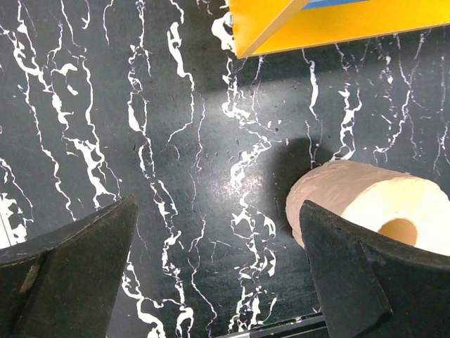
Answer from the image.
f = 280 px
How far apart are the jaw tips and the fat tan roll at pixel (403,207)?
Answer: About 0.170 m
